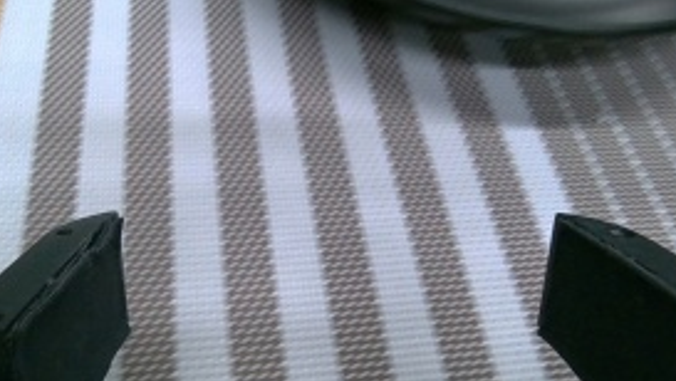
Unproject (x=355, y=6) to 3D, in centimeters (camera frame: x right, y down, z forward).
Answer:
(0.5, -5.9, 17.5)

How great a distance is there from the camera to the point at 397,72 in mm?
161

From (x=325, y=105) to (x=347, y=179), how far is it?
0.98 inches

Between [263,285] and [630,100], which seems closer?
[263,285]

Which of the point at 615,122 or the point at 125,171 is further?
the point at 615,122

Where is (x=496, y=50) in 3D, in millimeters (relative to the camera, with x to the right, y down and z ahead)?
(48, -43, 173)

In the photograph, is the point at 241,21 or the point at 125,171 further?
the point at 241,21

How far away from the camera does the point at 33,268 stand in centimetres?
6.8

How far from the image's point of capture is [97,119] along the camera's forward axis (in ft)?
0.447

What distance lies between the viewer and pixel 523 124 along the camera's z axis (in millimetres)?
158

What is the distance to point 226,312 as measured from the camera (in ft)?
0.377

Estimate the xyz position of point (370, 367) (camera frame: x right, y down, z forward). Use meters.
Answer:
(0.007, 0.038, 0.114)

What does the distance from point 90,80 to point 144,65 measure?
0.015 m

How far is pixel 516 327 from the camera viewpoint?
12.4 cm

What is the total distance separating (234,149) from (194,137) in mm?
11

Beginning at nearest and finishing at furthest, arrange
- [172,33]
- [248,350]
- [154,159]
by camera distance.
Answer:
[248,350], [154,159], [172,33]

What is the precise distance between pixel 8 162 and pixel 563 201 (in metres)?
0.141

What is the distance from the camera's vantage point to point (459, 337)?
12.1 cm

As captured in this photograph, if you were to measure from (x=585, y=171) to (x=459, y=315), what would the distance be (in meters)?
0.059

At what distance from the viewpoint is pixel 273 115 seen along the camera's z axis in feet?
0.480

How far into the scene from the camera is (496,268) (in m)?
0.132

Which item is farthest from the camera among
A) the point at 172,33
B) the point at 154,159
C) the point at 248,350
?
the point at 172,33

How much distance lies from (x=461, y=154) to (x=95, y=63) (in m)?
0.104
